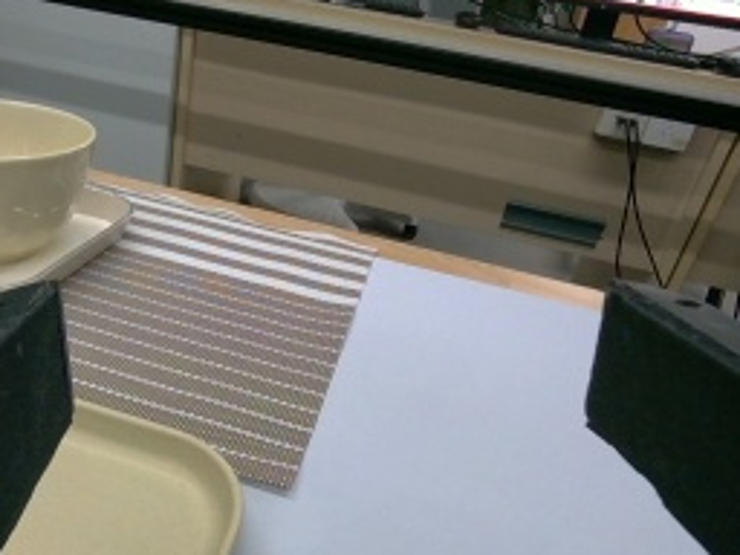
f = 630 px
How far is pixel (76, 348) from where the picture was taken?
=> 10.2in.
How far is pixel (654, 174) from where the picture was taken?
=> 54.2in.
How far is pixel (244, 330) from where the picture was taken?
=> 12.1in.
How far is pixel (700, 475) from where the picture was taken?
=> 3.3in.
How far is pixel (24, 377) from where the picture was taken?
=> 3.0in.
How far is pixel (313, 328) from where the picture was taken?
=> 12.9in.
